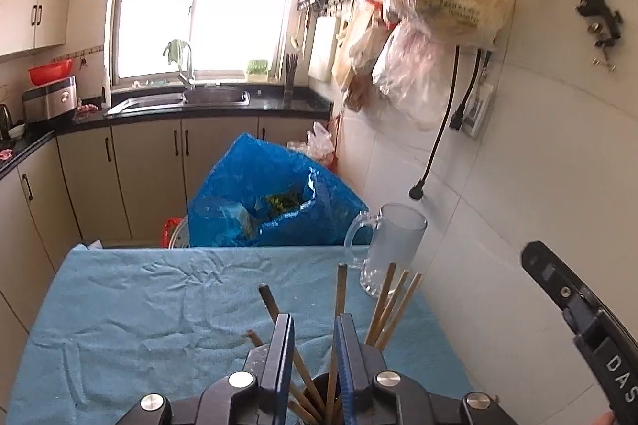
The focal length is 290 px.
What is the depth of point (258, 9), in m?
1.370
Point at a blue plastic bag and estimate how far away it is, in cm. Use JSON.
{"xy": [231, 210], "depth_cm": 74.2}
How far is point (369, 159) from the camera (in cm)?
96.5
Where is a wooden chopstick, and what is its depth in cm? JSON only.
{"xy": [388, 331], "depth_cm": 25.6}
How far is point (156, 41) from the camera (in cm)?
134.0
